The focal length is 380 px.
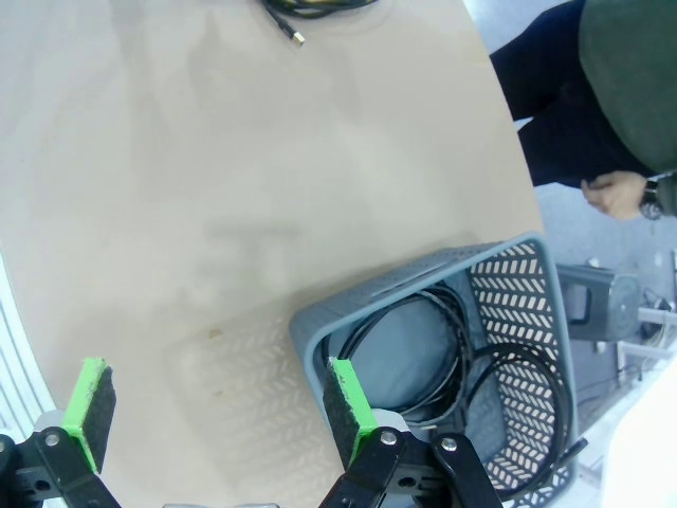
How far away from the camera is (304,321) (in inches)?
11.89

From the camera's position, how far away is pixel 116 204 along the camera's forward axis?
1.039 ft

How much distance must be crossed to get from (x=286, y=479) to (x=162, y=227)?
0.284m

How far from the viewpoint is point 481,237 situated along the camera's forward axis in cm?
39.1

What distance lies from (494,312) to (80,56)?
521 millimetres

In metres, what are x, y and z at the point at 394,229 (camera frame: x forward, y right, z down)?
(0.370, 0.054, -0.031)

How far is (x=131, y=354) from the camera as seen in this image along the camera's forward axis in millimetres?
322

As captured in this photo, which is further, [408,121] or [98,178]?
[408,121]

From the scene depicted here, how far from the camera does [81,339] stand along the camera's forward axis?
0.311 m

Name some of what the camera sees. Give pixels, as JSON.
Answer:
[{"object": "cables", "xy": [462, 329]}]

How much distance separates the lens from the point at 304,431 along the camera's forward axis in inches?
14.10

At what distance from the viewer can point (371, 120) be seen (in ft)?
1.191

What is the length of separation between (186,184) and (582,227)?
4.305 ft

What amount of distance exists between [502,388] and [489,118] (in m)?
0.313

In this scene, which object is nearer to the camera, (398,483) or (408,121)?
(398,483)

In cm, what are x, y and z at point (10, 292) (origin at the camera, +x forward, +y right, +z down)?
(28.7, -33.7, 3.2)

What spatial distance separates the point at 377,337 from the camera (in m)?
0.377

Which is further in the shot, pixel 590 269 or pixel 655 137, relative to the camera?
pixel 590 269
